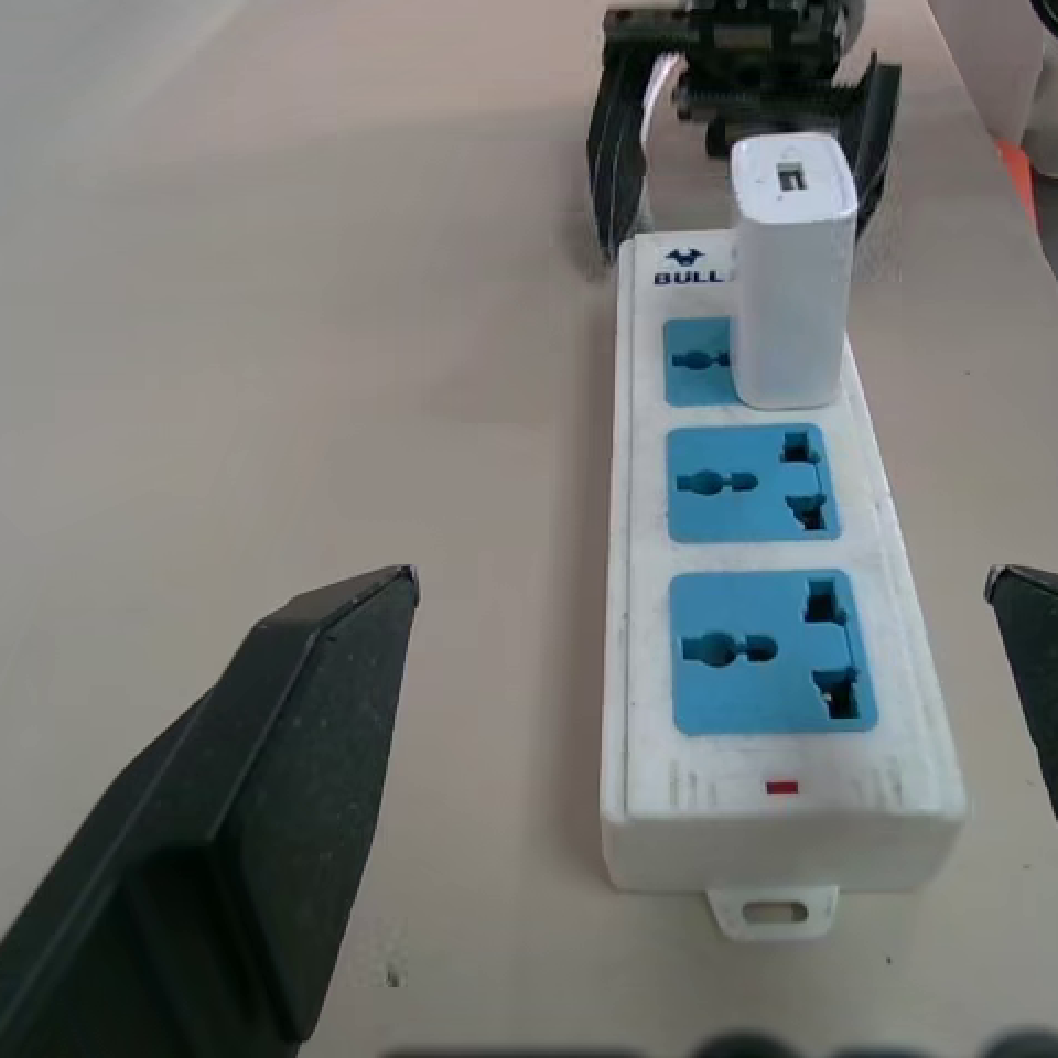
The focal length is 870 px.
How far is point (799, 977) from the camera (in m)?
0.144
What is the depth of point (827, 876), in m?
0.145
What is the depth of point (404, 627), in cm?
10.0
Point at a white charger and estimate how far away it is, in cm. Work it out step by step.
Pixel: (790, 267)
Edges: (792, 133), (796, 408)
Apparent size = √((796 − 792)² + (408 − 133)²) = 275 px
True size ≈ 5.5 cm
Depth = focal length × true size ÷ apparent size = 870 × 5.5 ÷ 275 = 17.4 cm
